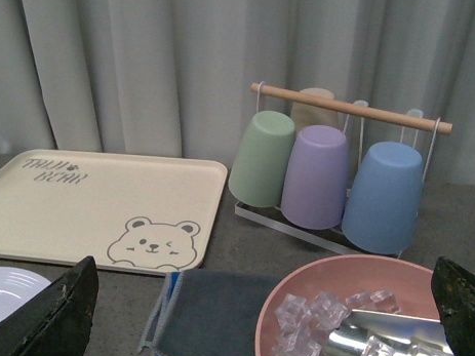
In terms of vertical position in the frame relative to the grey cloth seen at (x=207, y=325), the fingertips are further up.
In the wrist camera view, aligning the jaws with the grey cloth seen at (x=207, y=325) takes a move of 0.024 meters to the left and 0.268 meters down.
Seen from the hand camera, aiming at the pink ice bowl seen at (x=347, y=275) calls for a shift down.
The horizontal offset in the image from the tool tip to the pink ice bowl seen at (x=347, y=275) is 0.107 meters to the right.
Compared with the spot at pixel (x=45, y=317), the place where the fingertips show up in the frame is higher.
